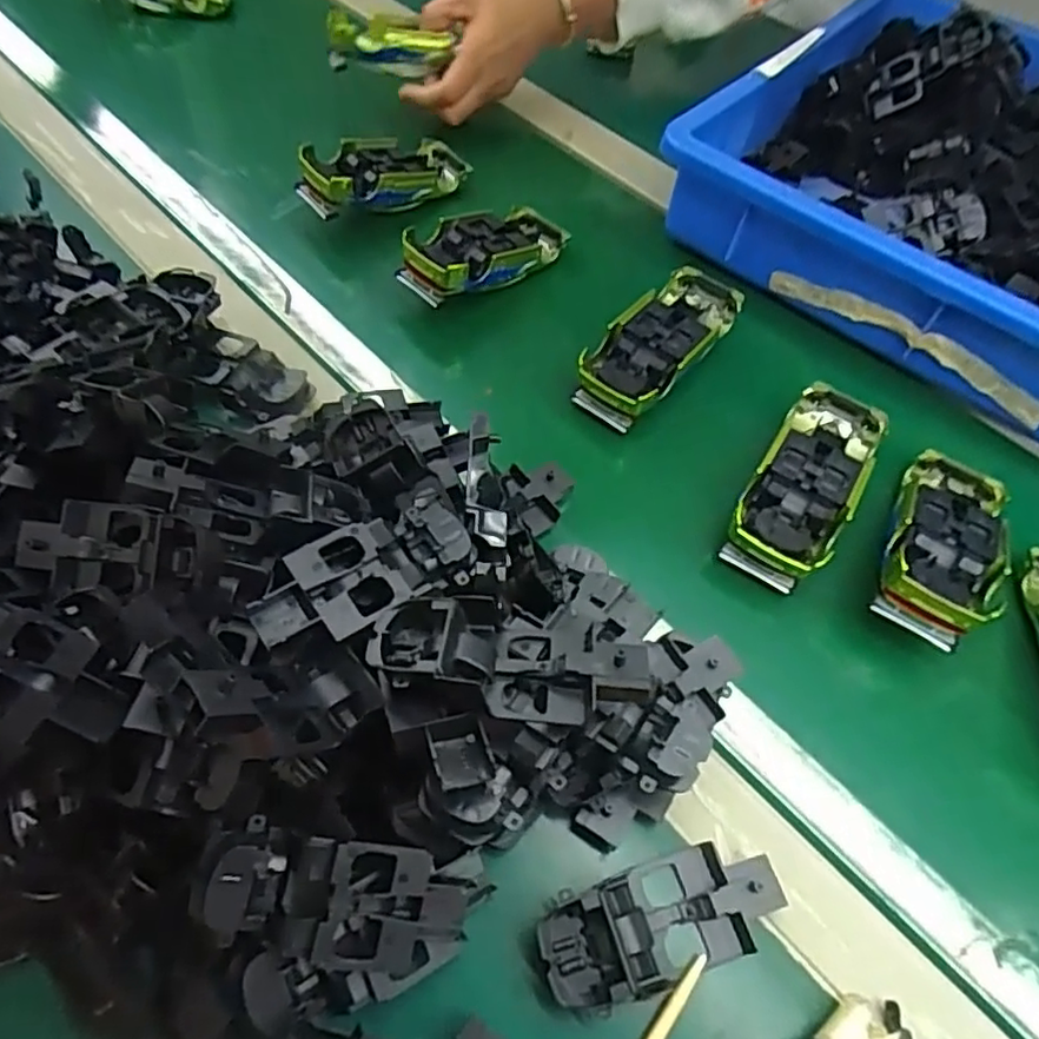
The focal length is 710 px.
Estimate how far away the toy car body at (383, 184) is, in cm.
55.7
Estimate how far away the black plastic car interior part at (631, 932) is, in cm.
29.0
